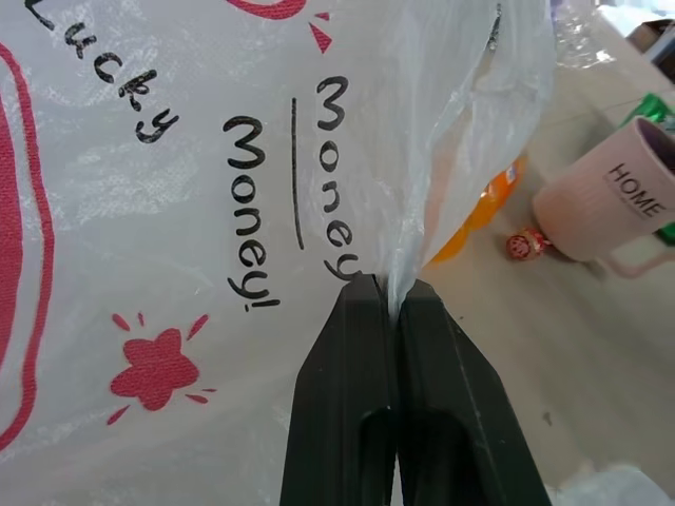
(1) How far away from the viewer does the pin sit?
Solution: I don't see the pin anywhere in the frame.
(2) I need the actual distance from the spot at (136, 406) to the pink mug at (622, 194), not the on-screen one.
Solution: ~12.8in
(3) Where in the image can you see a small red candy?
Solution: (524, 246)
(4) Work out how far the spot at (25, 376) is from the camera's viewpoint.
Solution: ~5.6in
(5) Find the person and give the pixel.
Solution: I can't spot any person.
